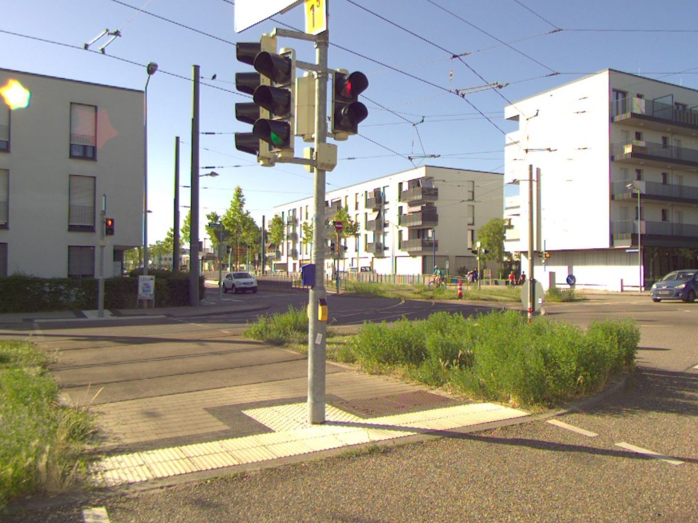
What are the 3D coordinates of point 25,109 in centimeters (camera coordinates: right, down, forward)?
(-1301, -587, 2170)

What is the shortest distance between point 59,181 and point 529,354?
2183 cm

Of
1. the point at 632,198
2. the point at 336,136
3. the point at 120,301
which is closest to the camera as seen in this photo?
the point at 336,136

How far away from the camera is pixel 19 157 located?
21.6 m

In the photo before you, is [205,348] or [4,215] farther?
[4,215]

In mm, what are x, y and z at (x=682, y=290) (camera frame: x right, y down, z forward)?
(15119, 1270, 25785)

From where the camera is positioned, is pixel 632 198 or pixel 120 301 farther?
pixel 632 198

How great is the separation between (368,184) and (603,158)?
36994 millimetres

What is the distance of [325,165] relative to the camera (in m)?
5.03

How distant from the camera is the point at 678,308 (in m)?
17.4

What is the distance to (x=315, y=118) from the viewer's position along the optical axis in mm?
5057

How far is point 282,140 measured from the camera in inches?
176

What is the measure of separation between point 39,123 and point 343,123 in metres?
21.4

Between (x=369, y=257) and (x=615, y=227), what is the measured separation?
1447 inches

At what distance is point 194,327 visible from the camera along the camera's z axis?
13.0m

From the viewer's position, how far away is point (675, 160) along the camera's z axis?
45.2 m

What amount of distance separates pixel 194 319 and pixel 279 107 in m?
11.3

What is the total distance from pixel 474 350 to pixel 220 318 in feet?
32.7

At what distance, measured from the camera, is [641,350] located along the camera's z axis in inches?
356

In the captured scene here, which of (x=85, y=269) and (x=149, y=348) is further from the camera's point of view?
(x=85, y=269)

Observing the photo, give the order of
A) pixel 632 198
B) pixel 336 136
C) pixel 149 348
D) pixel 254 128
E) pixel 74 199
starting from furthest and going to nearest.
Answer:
pixel 632 198 > pixel 74 199 > pixel 149 348 > pixel 336 136 > pixel 254 128

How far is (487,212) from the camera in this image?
69959 mm

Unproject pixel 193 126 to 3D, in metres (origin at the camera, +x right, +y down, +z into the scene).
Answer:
(-6.82, -5.66, 23.83)
